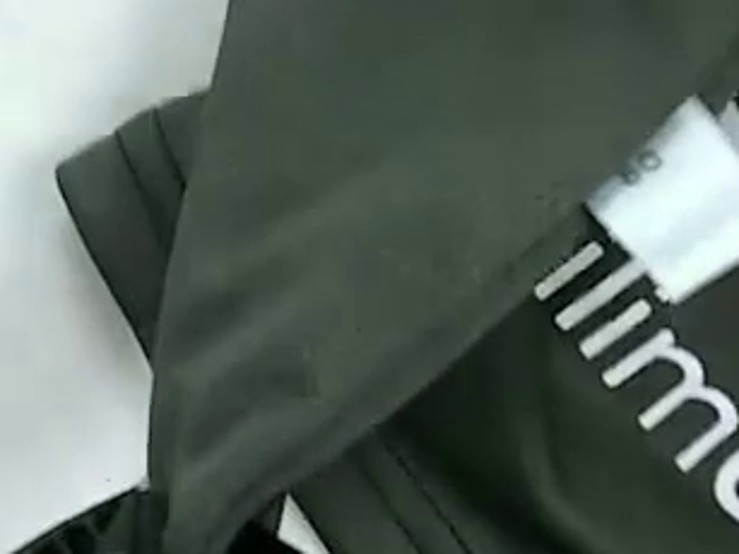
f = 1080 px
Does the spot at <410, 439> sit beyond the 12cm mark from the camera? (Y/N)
Y
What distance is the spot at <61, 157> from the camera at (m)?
0.188m
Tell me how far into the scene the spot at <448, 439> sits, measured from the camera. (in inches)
7.5in
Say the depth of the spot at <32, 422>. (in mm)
195mm
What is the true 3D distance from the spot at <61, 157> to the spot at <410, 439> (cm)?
7.9cm
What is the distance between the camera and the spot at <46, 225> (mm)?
190mm
